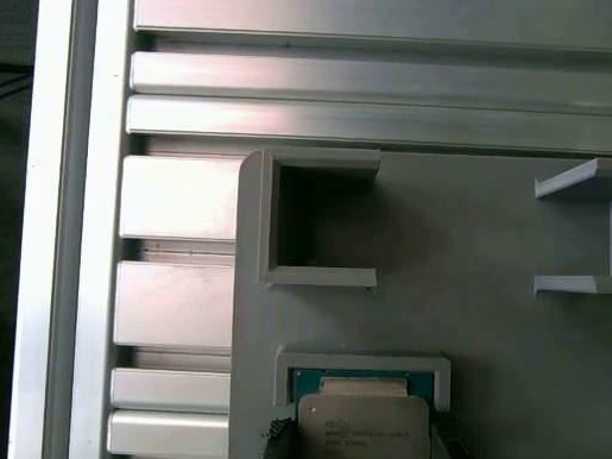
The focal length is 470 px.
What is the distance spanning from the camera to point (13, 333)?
1.028 meters

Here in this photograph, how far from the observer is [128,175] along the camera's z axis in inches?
7.16

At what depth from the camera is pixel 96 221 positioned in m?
0.181

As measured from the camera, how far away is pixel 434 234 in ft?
0.548

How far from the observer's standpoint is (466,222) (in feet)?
0.547

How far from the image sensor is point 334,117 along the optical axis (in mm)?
179

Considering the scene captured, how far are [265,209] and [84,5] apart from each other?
12.5cm

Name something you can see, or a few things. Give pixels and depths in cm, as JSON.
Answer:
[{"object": "cpu", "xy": [363, 447], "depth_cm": 14.6}]

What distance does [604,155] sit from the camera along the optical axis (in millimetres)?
174

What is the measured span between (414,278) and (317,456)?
6.7cm

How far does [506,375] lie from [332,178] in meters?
0.093

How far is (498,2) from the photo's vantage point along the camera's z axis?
179 millimetres

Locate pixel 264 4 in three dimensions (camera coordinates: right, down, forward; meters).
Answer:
(-0.016, -0.086, 0.184)

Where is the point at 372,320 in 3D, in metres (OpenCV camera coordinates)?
(0.024, 0.032, 0.165)

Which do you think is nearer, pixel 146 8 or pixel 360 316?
pixel 360 316

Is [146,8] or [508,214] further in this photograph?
[146,8]

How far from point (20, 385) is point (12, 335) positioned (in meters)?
1.012
